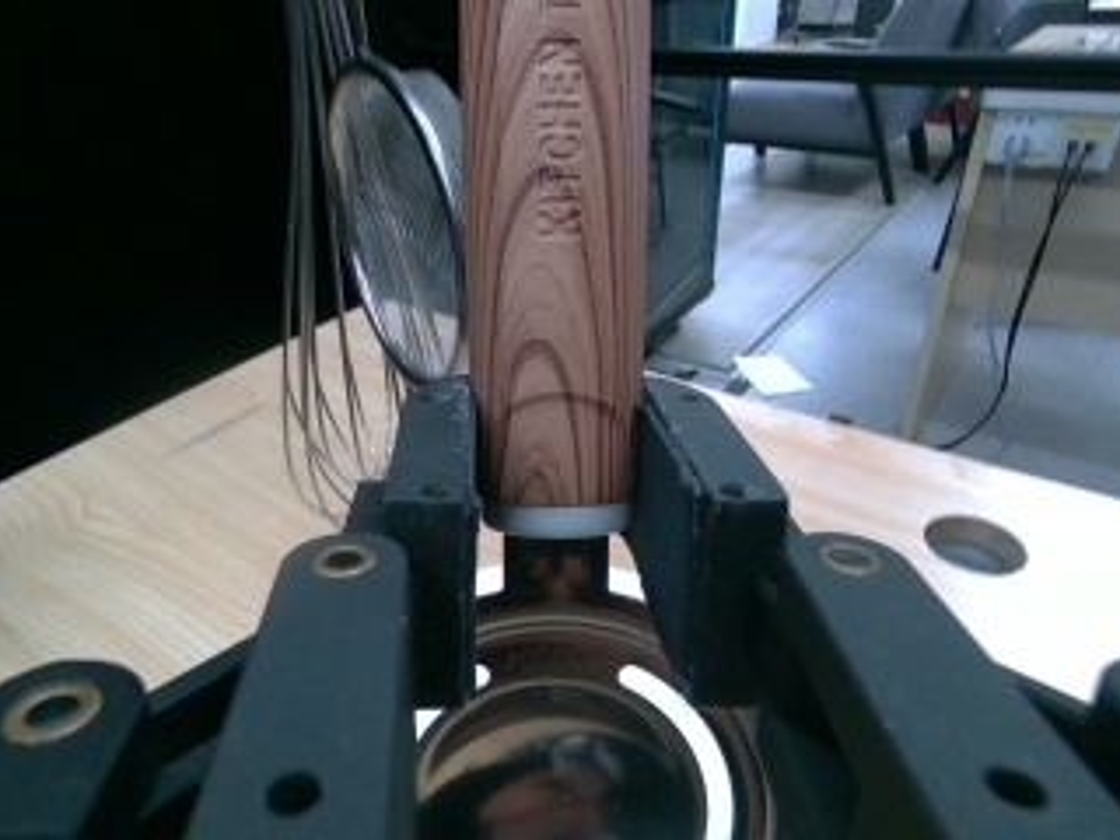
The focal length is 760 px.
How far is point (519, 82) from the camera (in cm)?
9.1
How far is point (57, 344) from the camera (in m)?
1.141
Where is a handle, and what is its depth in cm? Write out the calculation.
Position in the image: (551, 264)
Endpoints: (467, 269), (645, 269)
Size in pixels = 645 - 467 = 178 px
Physical size ≈ 2.3 cm
Distance = focal length · physical size / size in pixels = 760 · 2.3 / 178 = 9.8 cm
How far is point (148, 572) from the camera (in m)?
0.435
